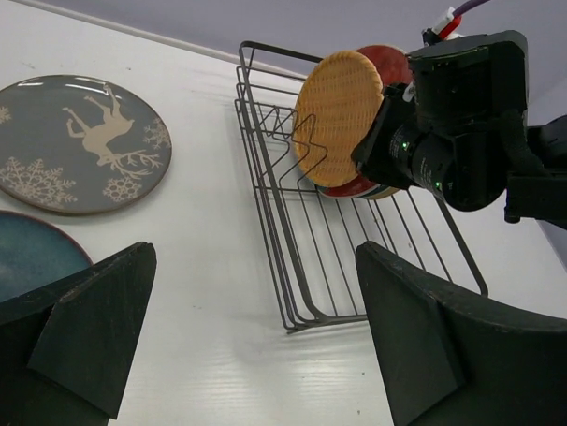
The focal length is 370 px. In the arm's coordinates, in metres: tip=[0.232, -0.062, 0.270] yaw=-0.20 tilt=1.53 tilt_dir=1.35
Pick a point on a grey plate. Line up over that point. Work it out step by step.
Grey plate: pixel (75, 145)
Spot straight below the gripper: (163, 377)
Gap right in the image ≈ -0.148 m
Gap up in the image ≈ 0.246 m
Image right, in the arm's axes = (cos(yaw), sin(yaw)) = (cos(-0.20), sin(-0.20)) = (0.980, -0.199)
Image up, in the arm's axes = (-sin(yaw), cos(yaw)) = (0.199, 0.980)
Move = gap right × image right + gap up × image up = -0.148 × (0.980, -0.199) + 0.246 × (0.199, 0.980) = (-0.096, 0.271) m
New position = tip + move = (0.232, -0.062) + (-0.096, 0.271) = (0.136, 0.209) m
Length of the move = √((-0.096)² + 0.271²) = 0.288 m
Lined up before the move (within 0.02 m)? 0.288 ≥ 0.02, so no
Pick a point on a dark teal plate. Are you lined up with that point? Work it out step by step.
Dark teal plate: pixel (19, 253)
Spot straight below the gripper: (163, 377)
Gap right in the image ≈ -0.154 m
Gap up in the image ≈ 0.094 m
Image right, in the arm's axes = (cos(yaw), sin(yaw)) = (cos(-0.20), sin(-0.20)) = (0.980, -0.199)
Image up, in the arm's axes = (-sin(yaw), cos(yaw)) = (0.199, 0.980)
Move = gap right × image right + gap up × image up = -0.154 × (0.980, -0.199) + 0.094 × (0.199, 0.980) = (-0.132, 0.123) m
New position = tip + move = (0.232, -0.062) + (-0.132, 0.123) = (0.100, 0.061) m
Length of the move = √((-0.132)² + 0.123²) = 0.180 m
Lined up (within 0.02 m)? 0.180 ≥ 0.02, so no
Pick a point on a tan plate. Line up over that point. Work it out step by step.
Tan plate: pixel (339, 100)
Spot straight below the gripper: (163, 377)
Gap right in the image ≈ 0.161 m
Gap up in the image ≈ 0.330 m
Image right, in the arm's axes = (cos(yaw), sin(yaw)) = (cos(-0.20), sin(-0.20)) = (0.980, -0.199)
Image up, in the arm's axes = (-sin(yaw), cos(yaw)) = (0.199, 0.980)
Move = gap right × image right + gap up × image up = 0.161 × (0.980, -0.199) + 0.330 × (0.199, 0.980) = (0.223, 0.291) m
New position = tip + move = (0.232, -0.062) + (0.223, 0.291) = (0.455, 0.229) m
Length of the move = √(0.223² + 0.291²) = 0.367 m
Lined up before the move (within 0.02 m)? 0.367 ≥ 0.02, so no
